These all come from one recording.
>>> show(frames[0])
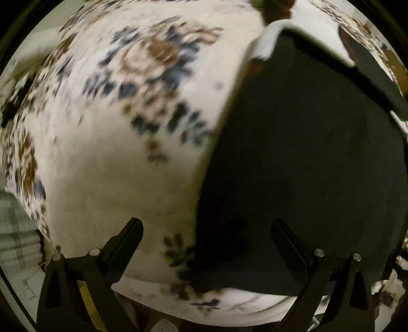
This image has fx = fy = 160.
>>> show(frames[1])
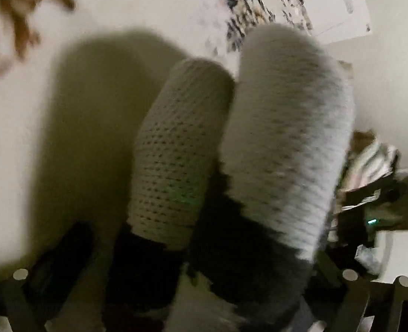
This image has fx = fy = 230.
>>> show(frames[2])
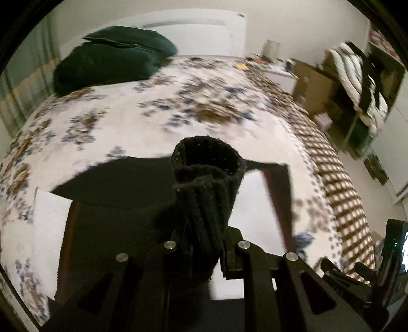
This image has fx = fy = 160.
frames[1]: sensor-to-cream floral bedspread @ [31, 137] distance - 8.5 centimetres
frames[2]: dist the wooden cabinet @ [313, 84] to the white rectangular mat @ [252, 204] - 152.3 centimetres
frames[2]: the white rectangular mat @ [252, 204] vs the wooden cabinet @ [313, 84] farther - The wooden cabinet
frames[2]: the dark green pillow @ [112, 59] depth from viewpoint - 56.8 centimetres
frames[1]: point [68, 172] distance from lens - 10.2 centimetres
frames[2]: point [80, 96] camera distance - 54.8 centimetres
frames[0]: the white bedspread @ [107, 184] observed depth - 14.0 centimetres
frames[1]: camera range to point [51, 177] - 9.5 centimetres
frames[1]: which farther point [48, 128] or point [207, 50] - Point [207, 50]
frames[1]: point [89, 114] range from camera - 10.9 centimetres
